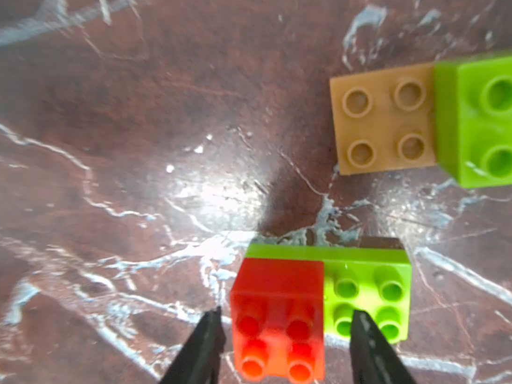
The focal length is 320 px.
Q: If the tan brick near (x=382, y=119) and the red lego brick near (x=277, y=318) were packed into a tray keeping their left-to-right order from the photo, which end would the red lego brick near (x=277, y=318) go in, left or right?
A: Left.
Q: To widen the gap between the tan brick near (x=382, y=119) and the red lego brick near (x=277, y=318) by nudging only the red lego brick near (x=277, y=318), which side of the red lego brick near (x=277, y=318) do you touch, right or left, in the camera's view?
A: Right.
